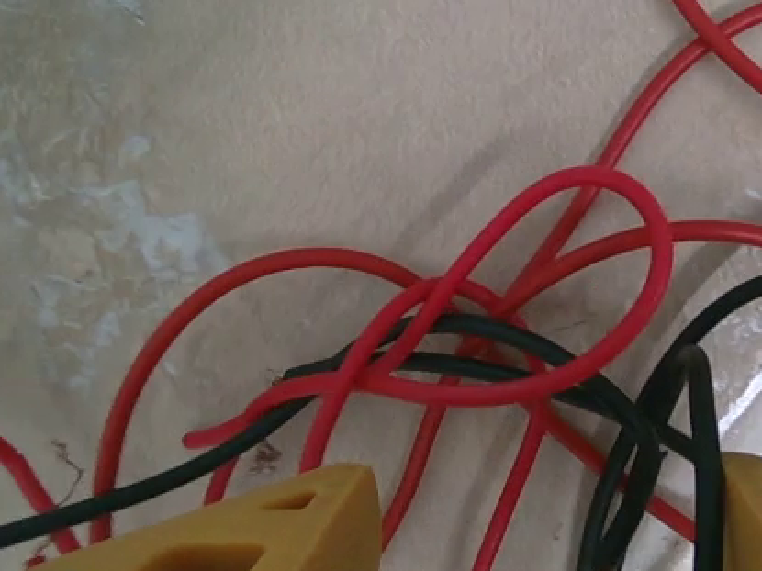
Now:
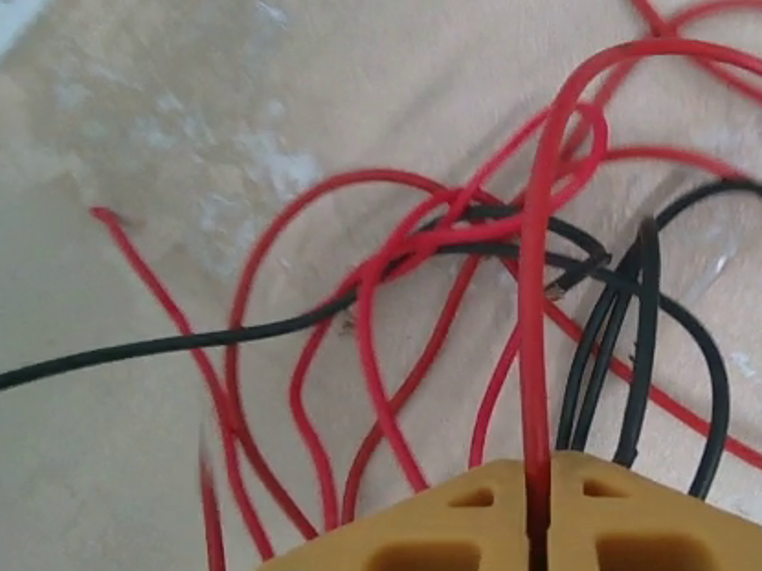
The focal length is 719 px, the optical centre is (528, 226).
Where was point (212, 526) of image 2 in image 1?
out of view
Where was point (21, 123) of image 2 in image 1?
out of view
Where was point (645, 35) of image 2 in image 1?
[685, 43]
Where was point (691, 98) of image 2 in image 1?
[747, 133]
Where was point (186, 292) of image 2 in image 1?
[24, 418]
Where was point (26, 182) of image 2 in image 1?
out of view
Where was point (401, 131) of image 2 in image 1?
[330, 179]
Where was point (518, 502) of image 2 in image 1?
on the gripper
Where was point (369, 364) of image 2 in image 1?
hidden
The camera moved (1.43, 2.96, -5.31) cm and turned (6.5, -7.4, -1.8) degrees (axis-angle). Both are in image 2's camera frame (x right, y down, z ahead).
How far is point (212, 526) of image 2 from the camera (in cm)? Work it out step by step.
Match in image 1: out of view, so can't triangulate
Depth by eye: about 18.7 cm
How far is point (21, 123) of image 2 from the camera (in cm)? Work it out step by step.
Match in image 1: out of view, so can't triangulate
Depth by eye: about 20.0 cm
